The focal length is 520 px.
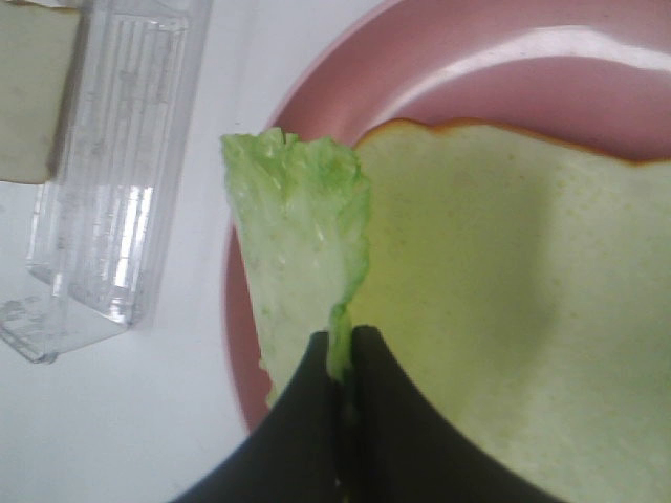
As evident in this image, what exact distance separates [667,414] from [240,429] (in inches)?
7.04

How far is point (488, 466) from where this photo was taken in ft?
0.220

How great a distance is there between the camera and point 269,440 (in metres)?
0.075

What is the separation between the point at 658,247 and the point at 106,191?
27.4 cm

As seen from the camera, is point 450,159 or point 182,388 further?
point 182,388

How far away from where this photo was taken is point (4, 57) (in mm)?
288

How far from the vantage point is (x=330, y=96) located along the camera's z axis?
19.6 centimetres

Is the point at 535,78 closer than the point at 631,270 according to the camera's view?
No

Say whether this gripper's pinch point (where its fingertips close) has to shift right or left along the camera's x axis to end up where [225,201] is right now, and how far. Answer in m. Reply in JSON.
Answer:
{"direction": "left", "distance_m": 0.053}

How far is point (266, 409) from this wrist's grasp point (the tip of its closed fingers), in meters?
0.096

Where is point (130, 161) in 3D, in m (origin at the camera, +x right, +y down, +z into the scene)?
(-0.113, -0.039, 0.291)

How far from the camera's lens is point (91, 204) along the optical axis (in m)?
0.311

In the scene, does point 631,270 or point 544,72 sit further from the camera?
point 544,72

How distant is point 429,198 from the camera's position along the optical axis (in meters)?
0.163

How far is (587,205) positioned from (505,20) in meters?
0.070

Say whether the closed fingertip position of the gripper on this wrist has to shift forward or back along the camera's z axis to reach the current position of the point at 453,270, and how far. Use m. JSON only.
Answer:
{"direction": "forward", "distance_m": 0.036}

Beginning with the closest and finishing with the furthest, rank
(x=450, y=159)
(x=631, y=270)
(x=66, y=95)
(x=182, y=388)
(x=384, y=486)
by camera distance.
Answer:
1. (x=384, y=486)
2. (x=631, y=270)
3. (x=450, y=159)
4. (x=182, y=388)
5. (x=66, y=95)

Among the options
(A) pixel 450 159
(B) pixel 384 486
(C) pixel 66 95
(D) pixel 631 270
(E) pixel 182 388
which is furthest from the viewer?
(C) pixel 66 95

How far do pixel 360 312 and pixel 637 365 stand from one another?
80 mm

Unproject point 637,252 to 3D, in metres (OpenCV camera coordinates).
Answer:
(0.076, 0.005, 0.134)

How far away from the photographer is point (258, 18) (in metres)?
0.245

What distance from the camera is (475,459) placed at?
0.226 feet

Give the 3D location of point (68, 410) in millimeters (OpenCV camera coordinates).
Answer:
(-163, 109, 324)

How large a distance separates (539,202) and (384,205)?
0.156ft

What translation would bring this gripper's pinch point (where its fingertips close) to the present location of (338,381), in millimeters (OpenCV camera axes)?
(0, -4, -25)

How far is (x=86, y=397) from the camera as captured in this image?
12.39 inches

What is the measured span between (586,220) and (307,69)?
10.4cm
